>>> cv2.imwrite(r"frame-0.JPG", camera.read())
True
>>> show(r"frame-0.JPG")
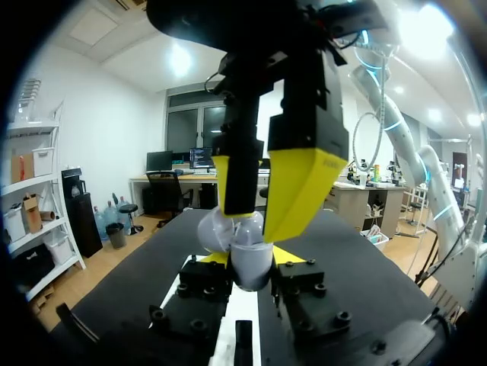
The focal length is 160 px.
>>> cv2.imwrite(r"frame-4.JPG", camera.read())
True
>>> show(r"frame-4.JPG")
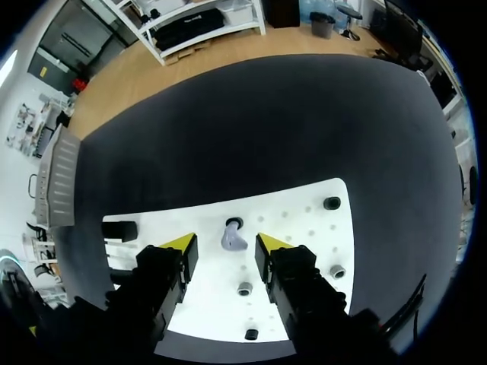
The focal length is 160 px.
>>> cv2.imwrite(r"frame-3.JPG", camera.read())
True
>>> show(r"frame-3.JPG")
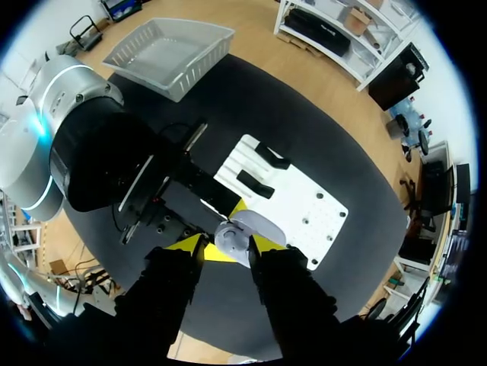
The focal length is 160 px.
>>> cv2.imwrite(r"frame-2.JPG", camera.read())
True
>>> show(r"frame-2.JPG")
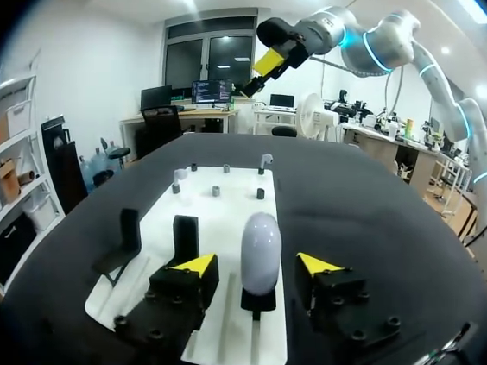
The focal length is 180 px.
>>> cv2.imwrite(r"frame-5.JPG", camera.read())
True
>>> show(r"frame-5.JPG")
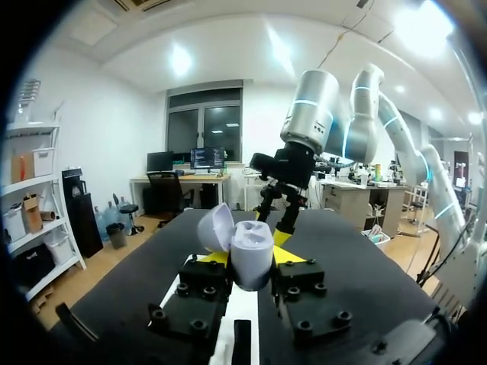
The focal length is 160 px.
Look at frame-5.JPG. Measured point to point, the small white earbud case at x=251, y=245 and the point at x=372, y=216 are 1.90 meters apart.
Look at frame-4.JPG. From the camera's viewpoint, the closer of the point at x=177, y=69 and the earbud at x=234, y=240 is the earbud at x=234, y=240.
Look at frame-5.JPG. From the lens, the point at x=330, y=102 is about 0.26 meters away.
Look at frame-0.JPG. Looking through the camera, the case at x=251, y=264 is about 0.07 meters away.
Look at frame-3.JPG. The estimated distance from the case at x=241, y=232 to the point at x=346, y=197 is 0.32 meters.
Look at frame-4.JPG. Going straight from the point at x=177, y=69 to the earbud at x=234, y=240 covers 1.75 meters.
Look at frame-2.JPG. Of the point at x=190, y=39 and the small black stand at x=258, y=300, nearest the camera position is the small black stand at x=258, y=300.
